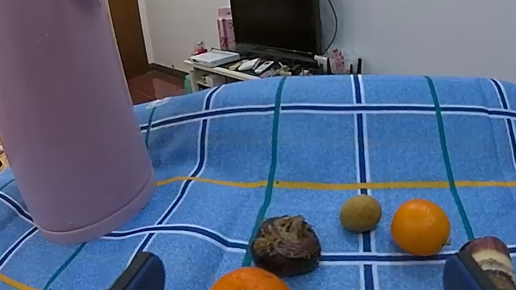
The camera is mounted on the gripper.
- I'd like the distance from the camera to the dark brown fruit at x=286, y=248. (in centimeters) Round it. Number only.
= 20
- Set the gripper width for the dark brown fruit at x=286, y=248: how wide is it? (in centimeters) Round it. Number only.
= 4
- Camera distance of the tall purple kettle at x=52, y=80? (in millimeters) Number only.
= 186
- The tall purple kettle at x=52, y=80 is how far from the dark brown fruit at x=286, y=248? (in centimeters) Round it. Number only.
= 20
